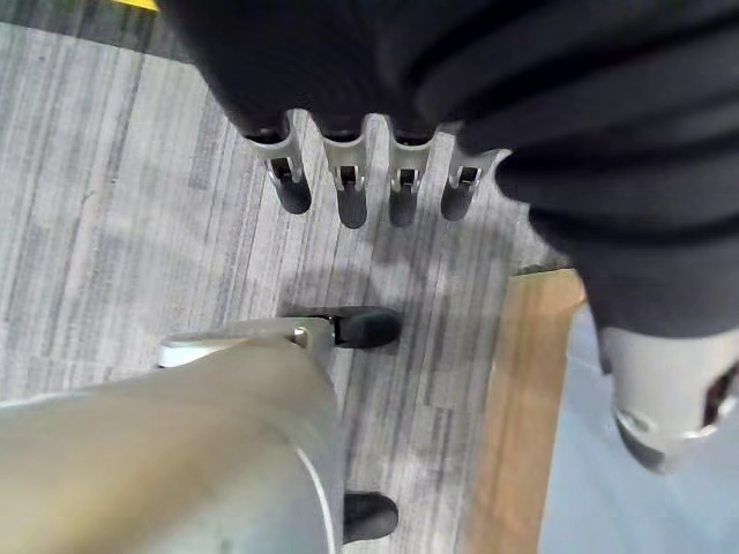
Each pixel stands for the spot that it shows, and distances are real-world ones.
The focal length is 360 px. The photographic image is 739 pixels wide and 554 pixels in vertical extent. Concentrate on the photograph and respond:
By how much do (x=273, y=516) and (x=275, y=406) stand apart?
48 millimetres

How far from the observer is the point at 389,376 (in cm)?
60.0

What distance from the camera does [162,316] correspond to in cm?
57.2

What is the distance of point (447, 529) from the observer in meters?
0.606

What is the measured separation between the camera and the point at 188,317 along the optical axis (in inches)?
22.62

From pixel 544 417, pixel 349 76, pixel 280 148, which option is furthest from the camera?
pixel 544 417

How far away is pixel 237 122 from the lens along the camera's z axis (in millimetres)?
98

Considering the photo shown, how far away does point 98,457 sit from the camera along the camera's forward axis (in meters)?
0.091

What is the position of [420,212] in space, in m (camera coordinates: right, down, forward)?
(0.072, -0.144, 0.604)

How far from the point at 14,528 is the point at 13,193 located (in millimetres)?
723

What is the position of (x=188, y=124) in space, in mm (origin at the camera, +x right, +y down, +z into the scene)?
(-303, -280, 579)

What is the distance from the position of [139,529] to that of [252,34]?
0.338ft

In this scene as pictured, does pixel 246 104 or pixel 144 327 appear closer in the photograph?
pixel 246 104

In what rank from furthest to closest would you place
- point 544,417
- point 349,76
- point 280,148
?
1. point 544,417
2. point 280,148
3. point 349,76

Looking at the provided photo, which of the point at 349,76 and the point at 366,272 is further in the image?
the point at 366,272

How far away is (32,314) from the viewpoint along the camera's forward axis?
55.5 cm

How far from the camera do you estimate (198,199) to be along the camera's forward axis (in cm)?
58.1

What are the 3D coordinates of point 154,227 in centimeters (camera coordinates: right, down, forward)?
(-35.5, -11.2, 57.4)

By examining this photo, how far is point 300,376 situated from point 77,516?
0.435ft

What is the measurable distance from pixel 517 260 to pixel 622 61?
1.980 feet

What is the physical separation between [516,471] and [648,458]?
1.680 feet

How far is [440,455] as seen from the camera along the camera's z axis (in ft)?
1.987

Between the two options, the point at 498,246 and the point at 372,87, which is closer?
the point at 372,87
